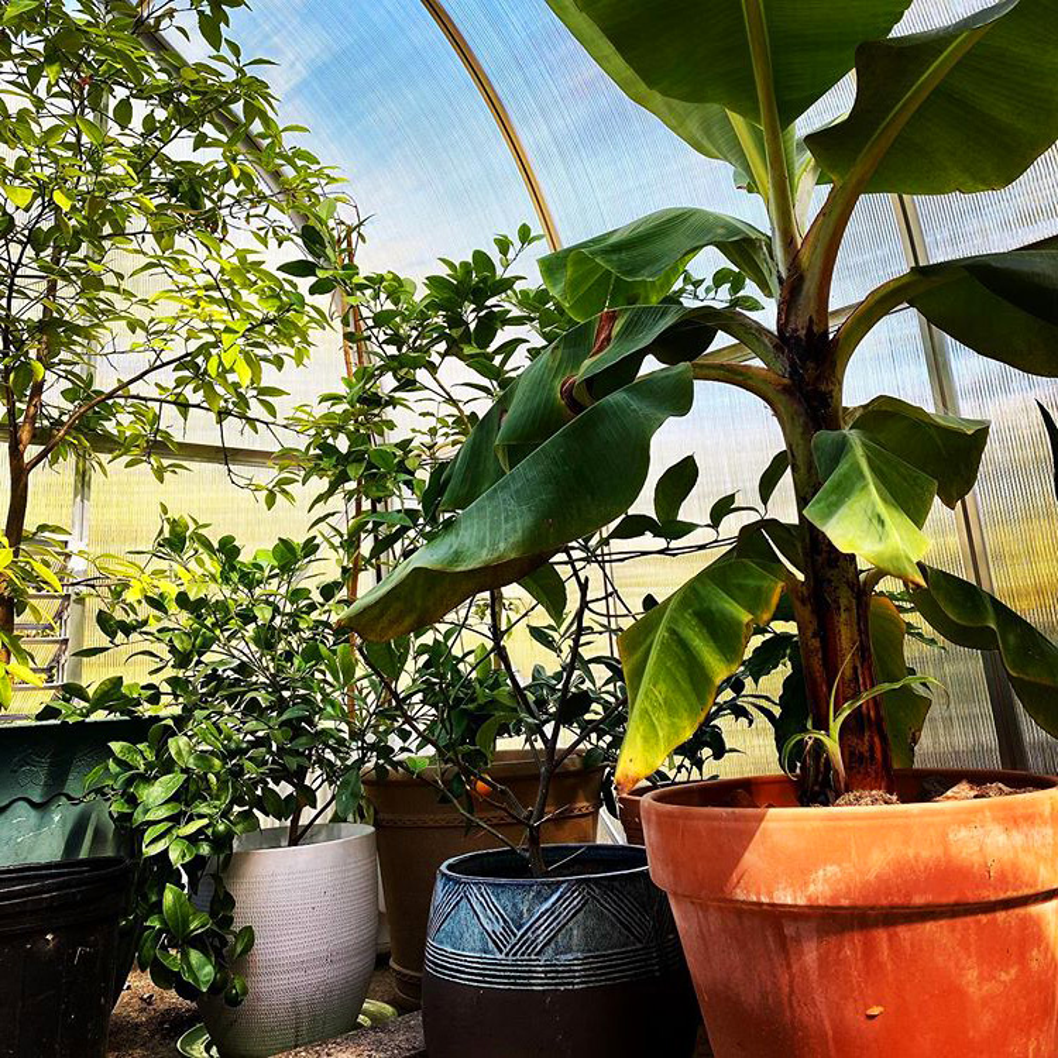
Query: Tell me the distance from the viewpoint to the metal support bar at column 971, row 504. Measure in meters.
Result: 2.24
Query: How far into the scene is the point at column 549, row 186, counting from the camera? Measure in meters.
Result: 3.23
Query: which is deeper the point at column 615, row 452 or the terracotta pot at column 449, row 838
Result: terracotta pot at column 449, row 838
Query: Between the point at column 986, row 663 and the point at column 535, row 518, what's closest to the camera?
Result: point at column 535, row 518
